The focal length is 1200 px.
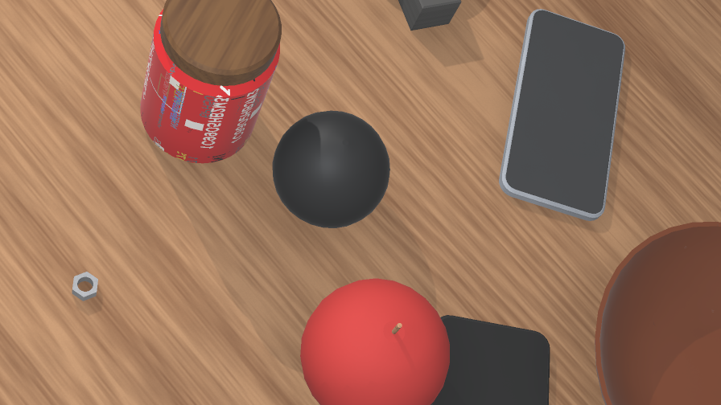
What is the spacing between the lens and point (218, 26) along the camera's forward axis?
0.615m

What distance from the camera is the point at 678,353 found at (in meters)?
0.720

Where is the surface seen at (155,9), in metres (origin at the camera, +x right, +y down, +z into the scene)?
(-0.125, -0.118, 0.732)

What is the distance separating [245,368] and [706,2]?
1.421 feet

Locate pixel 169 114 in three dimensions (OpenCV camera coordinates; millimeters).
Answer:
(-104, -48, 651)

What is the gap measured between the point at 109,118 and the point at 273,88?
0.101m

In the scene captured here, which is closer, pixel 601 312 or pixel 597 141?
pixel 601 312

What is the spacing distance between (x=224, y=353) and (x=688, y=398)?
277mm

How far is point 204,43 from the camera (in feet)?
1.997

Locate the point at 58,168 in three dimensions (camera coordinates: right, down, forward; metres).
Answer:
(-0.170, -0.019, 0.673)

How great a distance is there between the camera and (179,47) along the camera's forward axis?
1.982ft

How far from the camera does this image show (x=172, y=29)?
0.607 meters

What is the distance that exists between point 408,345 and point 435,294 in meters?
0.100

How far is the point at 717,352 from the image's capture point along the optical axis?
0.727 metres

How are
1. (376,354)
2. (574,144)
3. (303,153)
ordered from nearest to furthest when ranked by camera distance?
(376,354)
(303,153)
(574,144)

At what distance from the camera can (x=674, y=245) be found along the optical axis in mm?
717

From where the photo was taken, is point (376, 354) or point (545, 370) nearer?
point (376, 354)

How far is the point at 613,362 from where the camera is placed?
0.693m

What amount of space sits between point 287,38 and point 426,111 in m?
0.098

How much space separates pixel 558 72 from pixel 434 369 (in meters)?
0.256

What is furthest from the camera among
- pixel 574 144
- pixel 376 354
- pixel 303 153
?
pixel 574 144

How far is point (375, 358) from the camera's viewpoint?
598mm
